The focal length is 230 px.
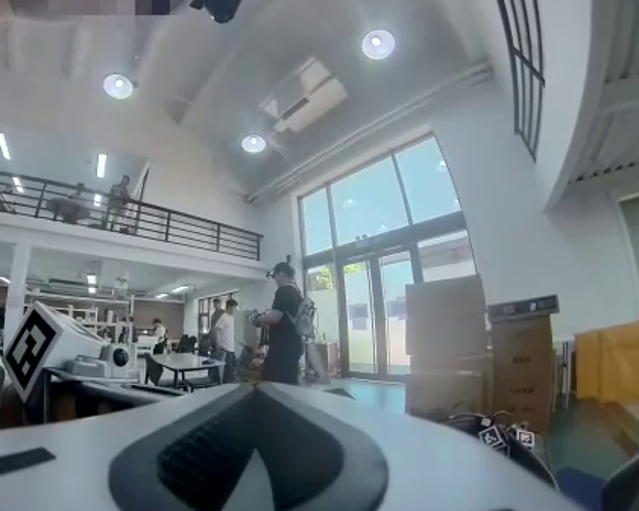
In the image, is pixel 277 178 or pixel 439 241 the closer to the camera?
pixel 439 241

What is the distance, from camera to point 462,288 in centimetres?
217.2

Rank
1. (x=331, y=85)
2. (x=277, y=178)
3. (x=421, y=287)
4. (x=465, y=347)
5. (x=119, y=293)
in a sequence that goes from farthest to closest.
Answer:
1. (x=277, y=178)
2. (x=331, y=85)
3. (x=119, y=293)
4. (x=421, y=287)
5. (x=465, y=347)

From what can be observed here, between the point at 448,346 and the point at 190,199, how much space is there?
5407 mm

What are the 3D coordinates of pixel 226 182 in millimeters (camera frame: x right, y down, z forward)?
(-2348, -1964, 5524)

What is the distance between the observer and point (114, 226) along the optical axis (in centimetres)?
337.0

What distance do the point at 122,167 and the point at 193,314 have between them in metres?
4.845

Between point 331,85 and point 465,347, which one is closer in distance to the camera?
point 465,347

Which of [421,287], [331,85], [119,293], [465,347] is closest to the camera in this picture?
[465,347]

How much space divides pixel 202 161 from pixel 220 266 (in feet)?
9.183

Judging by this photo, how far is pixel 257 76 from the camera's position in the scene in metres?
3.898

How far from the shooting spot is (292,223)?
552.6 cm

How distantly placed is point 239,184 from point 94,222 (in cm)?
368.5

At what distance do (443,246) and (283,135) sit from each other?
398.5cm

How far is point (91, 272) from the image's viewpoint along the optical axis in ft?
11.497

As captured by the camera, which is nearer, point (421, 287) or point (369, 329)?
point (421, 287)

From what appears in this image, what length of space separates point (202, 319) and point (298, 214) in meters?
4.329

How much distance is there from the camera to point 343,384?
374.0 cm

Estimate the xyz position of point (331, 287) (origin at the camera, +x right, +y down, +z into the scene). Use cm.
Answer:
(27.2, 68.0, 494.7)

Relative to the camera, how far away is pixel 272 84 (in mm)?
4124

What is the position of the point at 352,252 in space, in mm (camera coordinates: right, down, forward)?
(695, -65, 4840)

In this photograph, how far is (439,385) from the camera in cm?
183.2

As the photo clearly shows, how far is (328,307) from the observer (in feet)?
15.977
